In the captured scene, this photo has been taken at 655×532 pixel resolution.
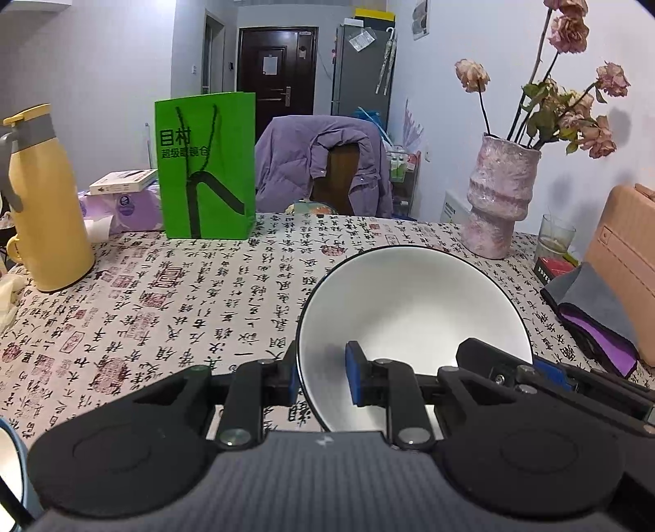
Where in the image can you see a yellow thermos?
(45, 205)

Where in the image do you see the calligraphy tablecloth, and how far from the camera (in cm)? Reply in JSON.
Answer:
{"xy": [184, 295], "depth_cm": 41.3}

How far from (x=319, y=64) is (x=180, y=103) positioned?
14.838 ft

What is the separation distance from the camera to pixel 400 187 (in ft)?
6.842

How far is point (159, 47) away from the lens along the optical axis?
184.0 cm

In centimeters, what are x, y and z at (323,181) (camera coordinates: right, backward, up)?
(-1.1, -118.6, 36.0)

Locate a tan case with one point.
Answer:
[626, 262]

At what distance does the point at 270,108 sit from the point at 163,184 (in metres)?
4.487

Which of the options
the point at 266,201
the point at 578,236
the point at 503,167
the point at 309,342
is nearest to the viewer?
the point at 309,342

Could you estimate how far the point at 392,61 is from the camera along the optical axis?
7.973 feet

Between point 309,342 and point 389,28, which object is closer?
point 309,342

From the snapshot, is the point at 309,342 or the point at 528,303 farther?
the point at 528,303

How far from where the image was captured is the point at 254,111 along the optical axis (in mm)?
517

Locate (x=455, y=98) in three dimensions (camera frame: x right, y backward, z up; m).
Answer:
(0.710, -1.370, 0.949)

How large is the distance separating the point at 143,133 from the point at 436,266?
9.891ft

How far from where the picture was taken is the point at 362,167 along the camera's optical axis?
113.6 centimetres

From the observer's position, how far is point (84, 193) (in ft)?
1.644

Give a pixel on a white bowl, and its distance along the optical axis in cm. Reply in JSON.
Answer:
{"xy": [414, 311], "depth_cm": 17.1}

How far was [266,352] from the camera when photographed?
1.111 ft

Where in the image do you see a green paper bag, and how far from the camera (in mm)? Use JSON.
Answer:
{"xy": [205, 164], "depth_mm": 488}

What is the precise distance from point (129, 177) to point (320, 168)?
769 millimetres

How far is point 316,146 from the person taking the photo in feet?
3.713
